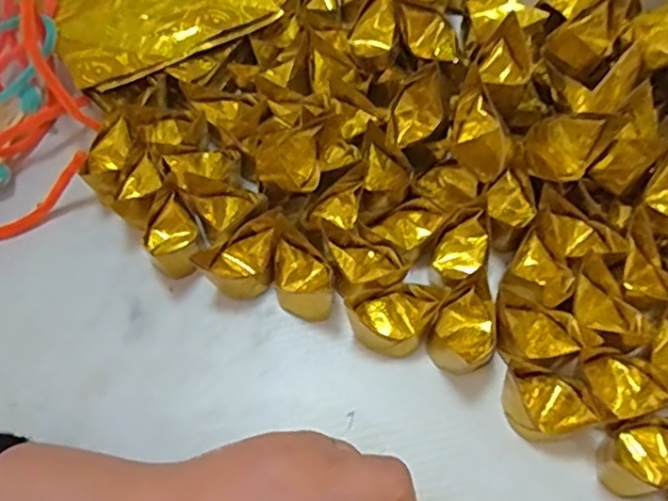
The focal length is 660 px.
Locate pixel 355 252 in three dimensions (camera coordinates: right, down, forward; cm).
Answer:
(1.3, 0.1, 39.5)

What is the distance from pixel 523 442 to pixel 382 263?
125 mm

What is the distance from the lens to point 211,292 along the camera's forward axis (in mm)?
406

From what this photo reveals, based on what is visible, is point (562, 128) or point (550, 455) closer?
point (550, 455)

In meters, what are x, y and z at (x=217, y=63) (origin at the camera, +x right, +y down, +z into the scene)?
(-0.082, -0.131, 0.458)

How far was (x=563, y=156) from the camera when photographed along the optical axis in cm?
39.7

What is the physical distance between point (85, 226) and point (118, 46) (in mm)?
131

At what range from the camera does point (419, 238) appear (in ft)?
1.32

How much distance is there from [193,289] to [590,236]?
0.24m

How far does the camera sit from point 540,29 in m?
0.42

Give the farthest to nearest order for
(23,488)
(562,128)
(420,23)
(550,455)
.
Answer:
(420,23) > (562,128) > (550,455) > (23,488)

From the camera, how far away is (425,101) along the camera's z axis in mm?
415

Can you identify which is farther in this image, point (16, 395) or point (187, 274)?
point (187, 274)

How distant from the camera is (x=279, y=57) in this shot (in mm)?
456

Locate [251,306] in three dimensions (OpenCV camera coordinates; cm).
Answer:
(-5.1, 3.4, 40.0)

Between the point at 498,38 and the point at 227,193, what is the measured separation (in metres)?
0.19

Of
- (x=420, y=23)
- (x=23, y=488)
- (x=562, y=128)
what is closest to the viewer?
(x=23, y=488)

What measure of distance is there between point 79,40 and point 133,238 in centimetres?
15.3

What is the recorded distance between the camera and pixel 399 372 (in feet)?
1.25

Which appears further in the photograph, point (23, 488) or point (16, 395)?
point (16, 395)

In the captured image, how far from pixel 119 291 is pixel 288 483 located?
189 millimetres

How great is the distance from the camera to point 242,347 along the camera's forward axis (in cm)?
38.7

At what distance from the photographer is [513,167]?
0.41 m
